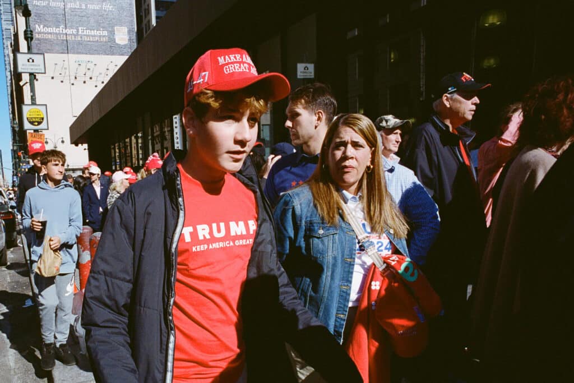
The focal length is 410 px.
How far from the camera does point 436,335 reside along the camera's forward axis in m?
2.32

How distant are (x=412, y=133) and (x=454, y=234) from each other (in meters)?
0.93

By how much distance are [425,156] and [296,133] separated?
110 centimetres

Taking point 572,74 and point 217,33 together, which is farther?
point 217,33

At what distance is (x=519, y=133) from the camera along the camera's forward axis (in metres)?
2.59

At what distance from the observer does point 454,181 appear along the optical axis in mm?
3326

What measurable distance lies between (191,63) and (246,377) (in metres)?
12.8

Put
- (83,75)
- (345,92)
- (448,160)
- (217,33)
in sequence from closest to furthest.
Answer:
(448,160)
(345,92)
(217,33)
(83,75)

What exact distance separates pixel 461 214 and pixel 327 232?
1626mm

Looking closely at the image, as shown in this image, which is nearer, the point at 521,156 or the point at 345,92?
the point at 521,156

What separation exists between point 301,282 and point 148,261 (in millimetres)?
1078

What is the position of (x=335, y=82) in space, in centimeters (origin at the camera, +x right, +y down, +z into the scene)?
(96, -215, 802)

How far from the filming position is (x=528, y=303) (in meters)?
1.76

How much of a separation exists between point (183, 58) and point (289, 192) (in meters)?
11.6

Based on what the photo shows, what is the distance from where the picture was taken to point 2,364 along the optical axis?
14.8 ft

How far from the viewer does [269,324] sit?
1732 mm

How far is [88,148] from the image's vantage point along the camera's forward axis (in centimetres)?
4156

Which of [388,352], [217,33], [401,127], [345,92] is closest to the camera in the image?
[388,352]

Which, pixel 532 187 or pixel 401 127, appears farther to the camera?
pixel 401 127

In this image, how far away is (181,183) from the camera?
5.46ft

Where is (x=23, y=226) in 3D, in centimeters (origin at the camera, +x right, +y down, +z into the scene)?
(-297, 40, 457)

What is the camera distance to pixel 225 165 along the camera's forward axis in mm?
1583

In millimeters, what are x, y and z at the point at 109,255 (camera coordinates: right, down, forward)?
(-607, 220, 1388)
